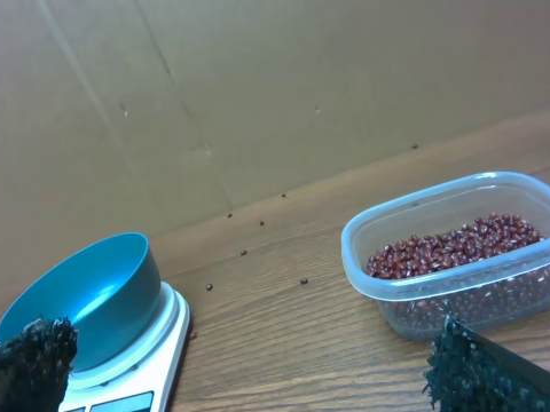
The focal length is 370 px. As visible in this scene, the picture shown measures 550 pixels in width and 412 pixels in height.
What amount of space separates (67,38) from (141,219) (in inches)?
12.45

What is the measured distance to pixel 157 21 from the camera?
52.9cm

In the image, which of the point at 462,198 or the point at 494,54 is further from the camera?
the point at 494,54

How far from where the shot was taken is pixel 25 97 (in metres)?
0.586

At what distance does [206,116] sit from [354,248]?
0.368 metres

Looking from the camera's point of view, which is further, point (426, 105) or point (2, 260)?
point (2, 260)

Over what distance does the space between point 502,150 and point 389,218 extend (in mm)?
256

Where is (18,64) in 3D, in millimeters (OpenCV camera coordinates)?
(-405, -224, 562)

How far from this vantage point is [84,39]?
1.784ft

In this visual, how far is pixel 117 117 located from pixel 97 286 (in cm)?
28.7

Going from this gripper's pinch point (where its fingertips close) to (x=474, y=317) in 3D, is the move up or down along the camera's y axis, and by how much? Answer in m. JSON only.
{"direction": "down", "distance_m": 0.045}

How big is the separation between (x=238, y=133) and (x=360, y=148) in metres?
0.196

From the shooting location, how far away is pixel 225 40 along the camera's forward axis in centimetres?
53.8

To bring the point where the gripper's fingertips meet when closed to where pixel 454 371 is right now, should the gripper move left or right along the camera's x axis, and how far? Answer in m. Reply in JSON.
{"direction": "right", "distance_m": 0.048}

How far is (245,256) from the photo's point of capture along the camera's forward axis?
500 mm

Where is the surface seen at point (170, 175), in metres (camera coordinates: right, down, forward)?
(-0.182, -0.053, 0.636)

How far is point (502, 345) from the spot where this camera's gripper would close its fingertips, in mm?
248

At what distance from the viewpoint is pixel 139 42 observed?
54.3 cm

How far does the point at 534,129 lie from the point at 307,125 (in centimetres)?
30.6

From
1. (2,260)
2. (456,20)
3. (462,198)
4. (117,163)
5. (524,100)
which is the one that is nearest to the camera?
(462,198)

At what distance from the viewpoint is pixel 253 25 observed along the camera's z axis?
0.528 metres

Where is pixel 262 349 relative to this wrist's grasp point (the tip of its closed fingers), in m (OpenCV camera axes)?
(-0.007, 0.099, 0.251)

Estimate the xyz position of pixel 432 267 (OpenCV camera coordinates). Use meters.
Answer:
(0.124, 0.048, 0.298)

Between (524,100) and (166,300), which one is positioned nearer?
(166,300)

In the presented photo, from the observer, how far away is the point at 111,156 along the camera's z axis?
2.048 feet

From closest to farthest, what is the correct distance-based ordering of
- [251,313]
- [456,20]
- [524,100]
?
[251,313]
[456,20]
[524,100]

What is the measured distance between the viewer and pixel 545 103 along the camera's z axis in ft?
1.832
